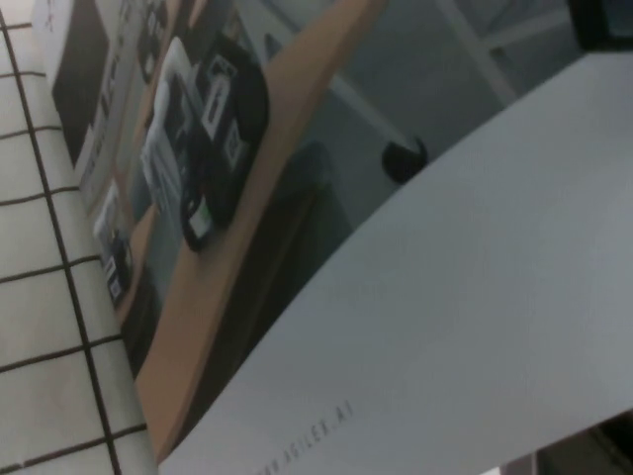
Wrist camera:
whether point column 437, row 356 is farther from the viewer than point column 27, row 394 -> No
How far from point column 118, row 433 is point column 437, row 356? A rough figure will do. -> About 18 centimetres
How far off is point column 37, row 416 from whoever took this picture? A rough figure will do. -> About 26 centimetres
